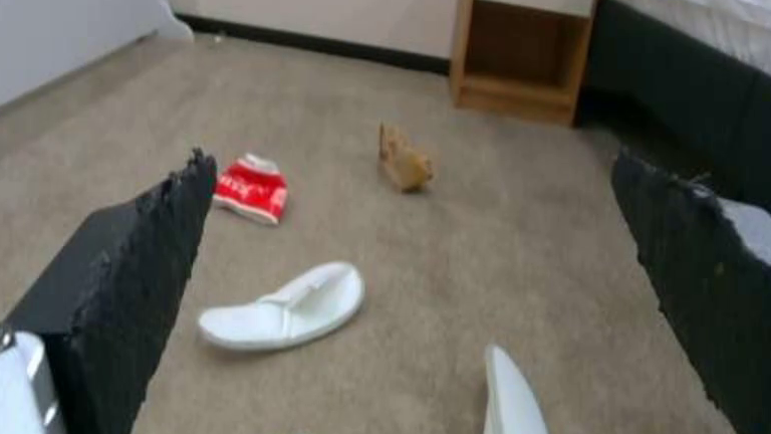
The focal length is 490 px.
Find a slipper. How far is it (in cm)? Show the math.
Location: (317, 302)
Opposite edges: (213, 343), (362, 284)
Apparent size = sqrt((362 - 213)**2 + (343 - 284)**2) = 160 px
True size ~ 23.9 cm
Distance = focal length * true size / apparent size = 490 * 23.9 / 160 = 73.2 cm
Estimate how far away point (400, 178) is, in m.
1.123
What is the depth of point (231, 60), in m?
1.729
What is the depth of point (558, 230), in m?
1.083
